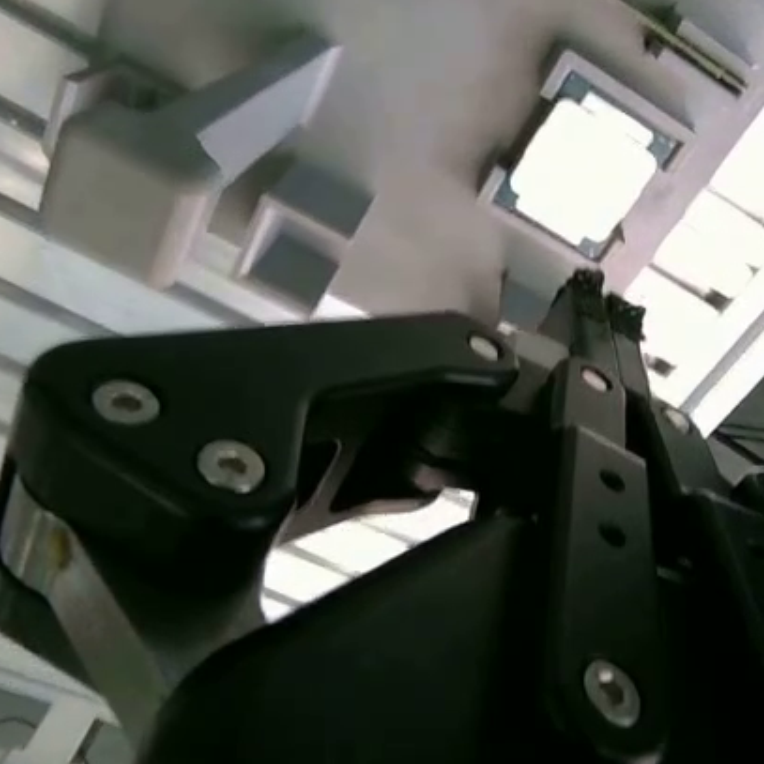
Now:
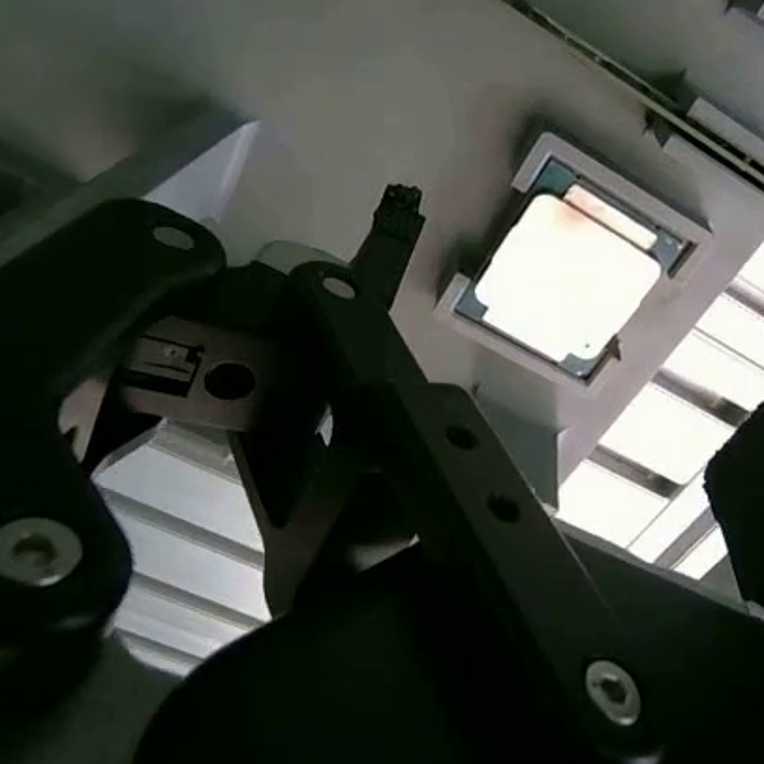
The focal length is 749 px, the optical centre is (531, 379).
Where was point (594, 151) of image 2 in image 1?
[603, 65]
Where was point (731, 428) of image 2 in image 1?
[715, 313]
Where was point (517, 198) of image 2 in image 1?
[543, 104]
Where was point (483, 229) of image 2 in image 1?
[516, 130]
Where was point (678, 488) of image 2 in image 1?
[671, 368]
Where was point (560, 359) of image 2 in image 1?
[577, 243]
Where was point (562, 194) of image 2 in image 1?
[579, 100]
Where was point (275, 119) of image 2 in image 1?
[356, 43]
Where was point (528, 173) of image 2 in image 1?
[553, 84]
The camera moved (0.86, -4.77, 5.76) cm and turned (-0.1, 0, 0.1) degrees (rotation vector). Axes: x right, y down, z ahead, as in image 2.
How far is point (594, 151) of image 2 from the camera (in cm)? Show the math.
Match in image 1: (603, 65)
Lens distortion: small
Without the rotation = (603, 65) rotated by (0.1, 0, -0.1) degrees = (603, 63)
Disparity in y = 63 − 151 = -88 px
Pixels from centre = 63 − 379 = -316 px
Depth = (focal length × move down − pixels from centre × move ahead) / disparity = (749 × (-4.77) − (-316) × 5.76) / (-88) = (-3572.73 − (-1820.16)) / (-88) = -1752.57 / (-88) = 19.9 cm
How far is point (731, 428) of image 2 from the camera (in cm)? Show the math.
Match in image 1: (715, 313)
Lens distortion: small
Without the rotation = (715, 313) rotated by (0.1, 0, -0.1) degrees = (715, 311)
Disparity in y = 311 − 428 = -117 px
Pixels from centre = 311 − 379 = -68 px
Depth = (focal length × move down − pixels from centre × move ahead) / disparity = (749 × (-4.77) − (-68) × 5.76) / (-117) = (-3572.73 − (-391.68)) / (-117) = -3181.05 / (-117) = 27.2 cm
